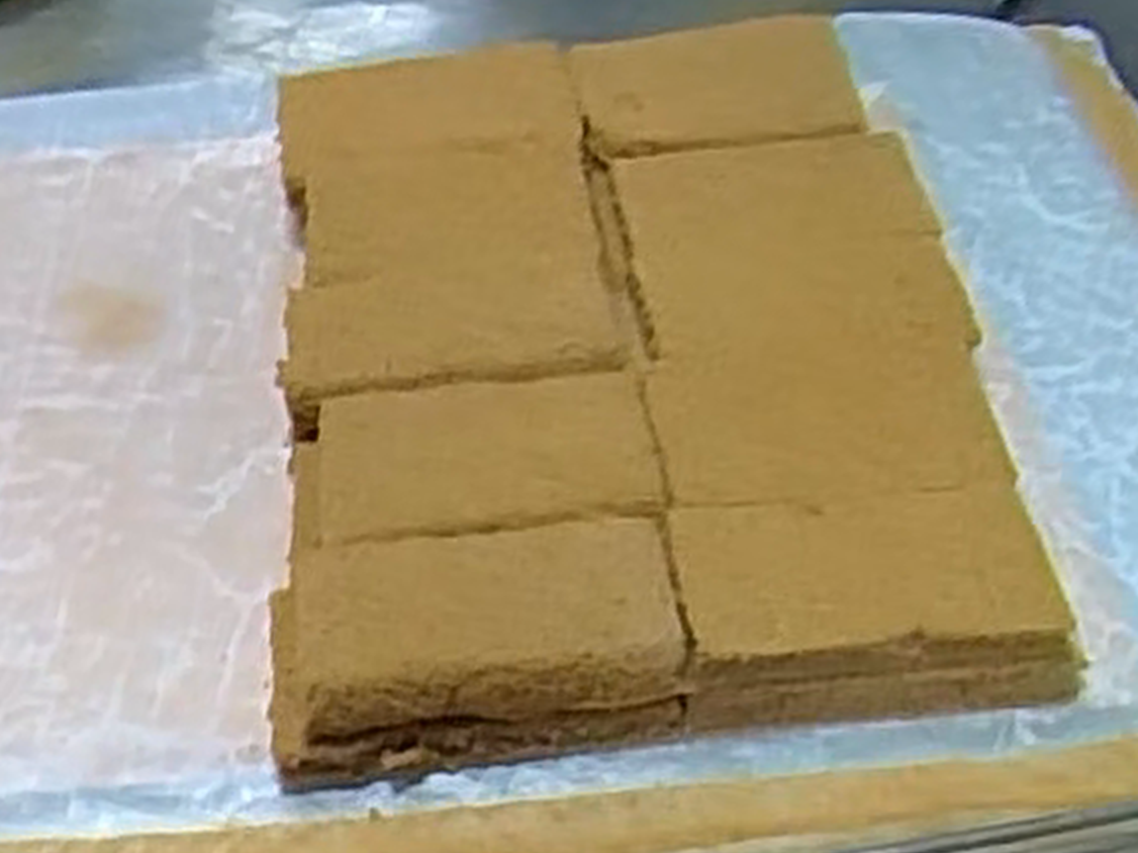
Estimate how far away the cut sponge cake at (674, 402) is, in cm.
52.8
